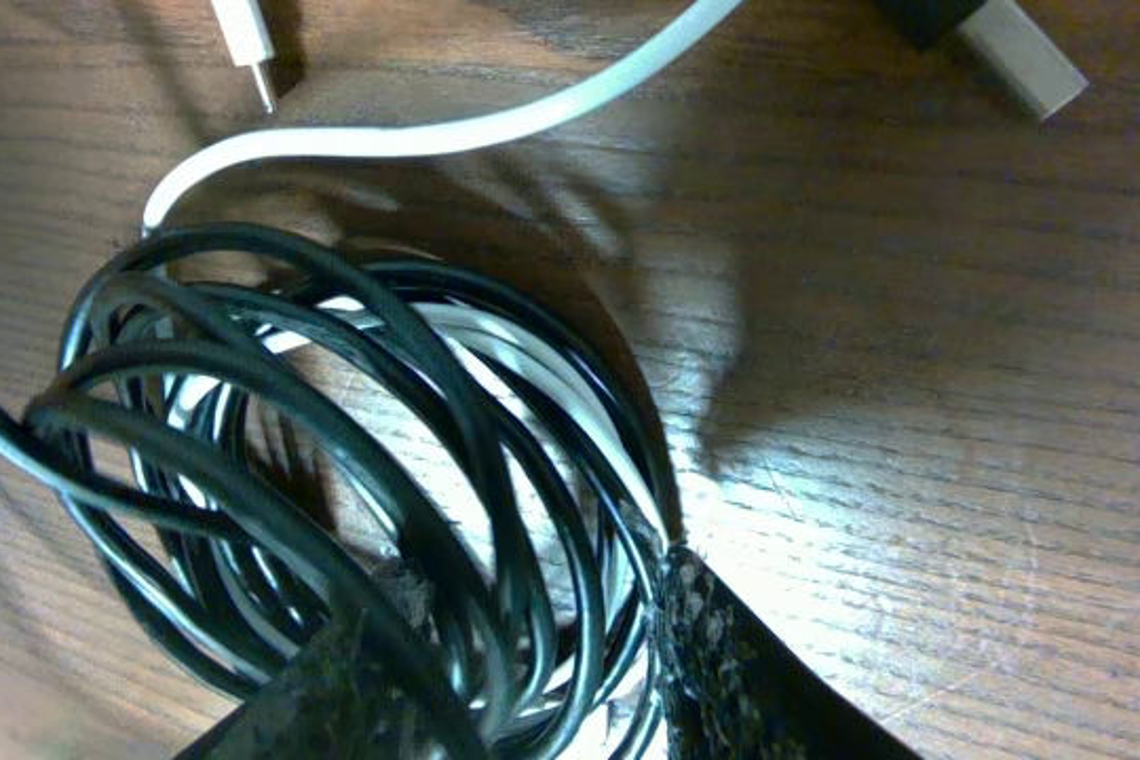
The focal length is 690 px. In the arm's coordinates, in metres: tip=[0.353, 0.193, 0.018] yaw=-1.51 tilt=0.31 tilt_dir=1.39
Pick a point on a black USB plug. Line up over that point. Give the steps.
Black USB plug: pixel (1031, 70)
Going straight down, the gripper lands at: (538, 597)
Gap right in the image: about 0.052 m
Gap up in the image: about 0.072 m
Image right, in the arm's axes = (cos(yaw), sin(yaw)) = (cos(-1.51), sin(-1.51)) = (0.061, -0.998)
Image up, in the arm's axes = (-sin(yaw), cos(yaw)) = (0.998, 0.061)
Move = gap right * image right + gap up * image up = 0.052 * (0.061, -0.998) + 0.072 * (0.998, 0.061) = (0.075, -0.048) m
Goal = tip + move = (0.353, 0.193) + (0.075, -0.048) = (0.428, 0.145) m
Length of the move = sqrt(0.075^2 + (-0.048)^2) = 0.089 m
Lined up to begin with (within 0.02 m)? 0.089 >= 0.02, so no
